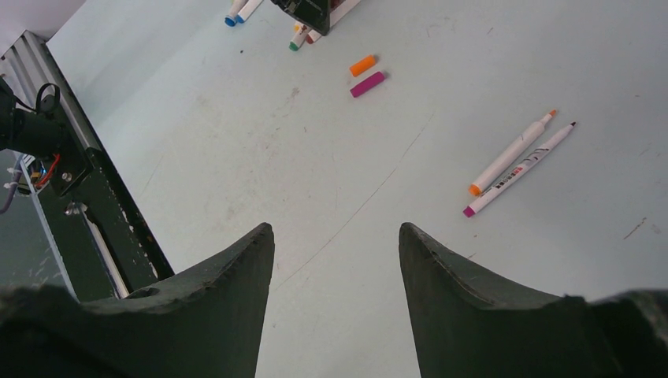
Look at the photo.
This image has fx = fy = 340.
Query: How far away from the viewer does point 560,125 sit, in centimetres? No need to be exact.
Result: 32 cm
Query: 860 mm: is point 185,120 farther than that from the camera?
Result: no
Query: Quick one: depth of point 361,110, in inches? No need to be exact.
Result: 16 in
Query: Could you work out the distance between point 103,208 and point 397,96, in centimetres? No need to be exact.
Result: 44 cm
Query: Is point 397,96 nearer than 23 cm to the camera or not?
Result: no
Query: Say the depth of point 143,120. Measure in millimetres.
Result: 507 mm
